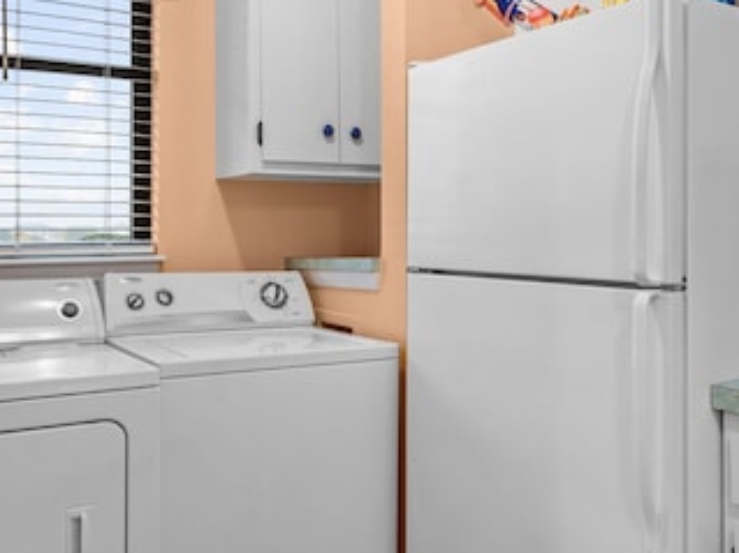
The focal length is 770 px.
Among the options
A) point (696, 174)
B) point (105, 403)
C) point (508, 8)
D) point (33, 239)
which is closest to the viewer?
point (696, 174)

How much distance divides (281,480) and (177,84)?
62.5 inches

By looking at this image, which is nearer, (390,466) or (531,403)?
(531,403)

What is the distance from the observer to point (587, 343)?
1.69 meters

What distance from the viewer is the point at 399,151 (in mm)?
2426

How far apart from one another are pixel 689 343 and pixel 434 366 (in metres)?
0.78

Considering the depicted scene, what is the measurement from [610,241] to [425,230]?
2.18 ft

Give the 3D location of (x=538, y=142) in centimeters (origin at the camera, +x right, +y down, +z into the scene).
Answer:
(40, -32, 179)

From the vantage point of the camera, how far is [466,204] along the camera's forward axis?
203cm

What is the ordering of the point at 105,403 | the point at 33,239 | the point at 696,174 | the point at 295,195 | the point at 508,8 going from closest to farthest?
the point at 696,174 < the point at 105,403 < the point at 508,8 < the point at 33,239 < the point at 295,195

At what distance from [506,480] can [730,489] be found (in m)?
0.52

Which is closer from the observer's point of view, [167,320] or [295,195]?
[167,320]

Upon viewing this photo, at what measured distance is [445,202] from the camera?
6.89 ft

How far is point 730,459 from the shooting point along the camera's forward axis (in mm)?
1608

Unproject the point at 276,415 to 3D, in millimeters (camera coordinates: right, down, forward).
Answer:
(-251, 371, 2107)

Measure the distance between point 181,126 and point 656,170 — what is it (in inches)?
76.1

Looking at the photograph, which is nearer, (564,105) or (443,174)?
(564,105)

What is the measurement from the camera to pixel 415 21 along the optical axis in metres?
2.39

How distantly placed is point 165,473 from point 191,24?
5.80 feet

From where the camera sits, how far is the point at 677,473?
1.56m

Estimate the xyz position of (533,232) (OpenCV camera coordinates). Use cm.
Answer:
(39, -11, 182)

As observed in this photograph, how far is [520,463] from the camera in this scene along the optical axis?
1.89m

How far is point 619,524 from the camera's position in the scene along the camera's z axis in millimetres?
1638
